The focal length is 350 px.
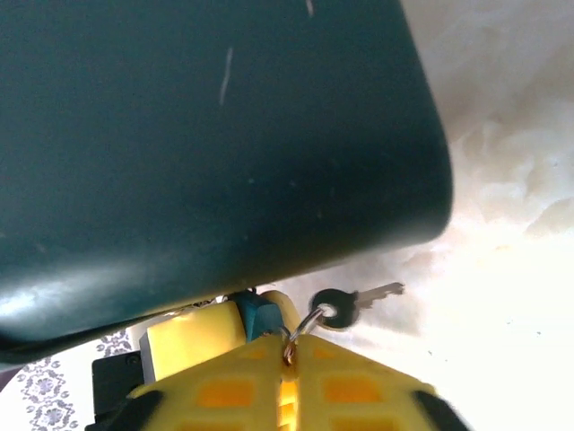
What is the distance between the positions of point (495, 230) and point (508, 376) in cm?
5.9

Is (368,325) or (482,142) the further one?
(368,325)

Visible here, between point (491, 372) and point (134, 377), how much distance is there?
0.151 m

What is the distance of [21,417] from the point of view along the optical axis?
0.635 metres

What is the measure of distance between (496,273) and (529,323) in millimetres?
19

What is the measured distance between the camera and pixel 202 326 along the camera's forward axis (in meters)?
0.109

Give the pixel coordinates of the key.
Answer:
[337, 308]

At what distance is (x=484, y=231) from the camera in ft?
0.414

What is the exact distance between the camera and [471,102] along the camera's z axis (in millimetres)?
117

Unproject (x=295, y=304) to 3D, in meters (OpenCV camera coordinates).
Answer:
(0.007, 0.076, 0.314)

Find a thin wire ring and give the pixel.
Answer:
(309,320)

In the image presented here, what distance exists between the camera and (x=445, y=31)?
118mm

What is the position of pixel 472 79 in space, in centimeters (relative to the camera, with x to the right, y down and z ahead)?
(6.1, -4.6, 11.5)

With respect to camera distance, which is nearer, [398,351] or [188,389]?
[188,389]

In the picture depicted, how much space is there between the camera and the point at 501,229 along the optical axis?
12.0 cm

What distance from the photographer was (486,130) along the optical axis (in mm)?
115

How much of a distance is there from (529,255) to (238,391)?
0.333 ft

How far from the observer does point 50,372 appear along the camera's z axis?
0.659 m
